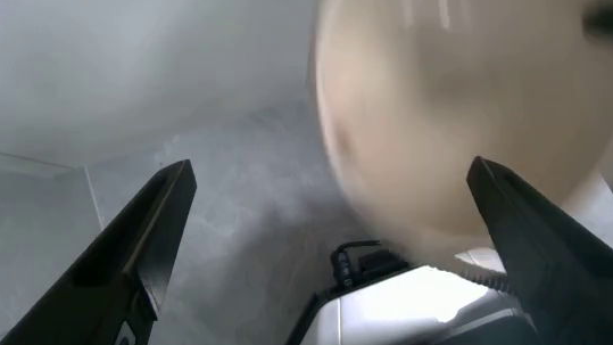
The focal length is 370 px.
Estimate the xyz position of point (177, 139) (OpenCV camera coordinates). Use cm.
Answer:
(-25.0, -6.4, 72.6)

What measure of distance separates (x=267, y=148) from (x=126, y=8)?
0.455 meters

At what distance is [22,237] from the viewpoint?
0.483m

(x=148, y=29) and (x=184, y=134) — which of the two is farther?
(x=184, y=134)

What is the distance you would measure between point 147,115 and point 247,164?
0.250 m

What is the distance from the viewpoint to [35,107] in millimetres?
383

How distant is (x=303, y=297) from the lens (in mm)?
699

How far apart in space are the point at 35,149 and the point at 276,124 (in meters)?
0.401

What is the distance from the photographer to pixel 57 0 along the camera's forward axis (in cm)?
26.1

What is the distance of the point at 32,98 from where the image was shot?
1.198ft

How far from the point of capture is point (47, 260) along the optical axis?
51.7 cm

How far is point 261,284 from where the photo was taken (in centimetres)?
69.8

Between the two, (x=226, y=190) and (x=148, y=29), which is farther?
(x=226, y=190)

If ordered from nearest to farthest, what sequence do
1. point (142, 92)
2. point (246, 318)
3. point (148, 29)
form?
point (148, 29)
point (142, 92)
point (246, 318)

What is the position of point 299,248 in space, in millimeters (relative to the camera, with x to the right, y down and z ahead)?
(-13, 147, 710)

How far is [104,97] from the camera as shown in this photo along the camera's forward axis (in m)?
0.417

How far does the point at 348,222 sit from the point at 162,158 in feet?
1.255

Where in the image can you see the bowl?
(466,105)
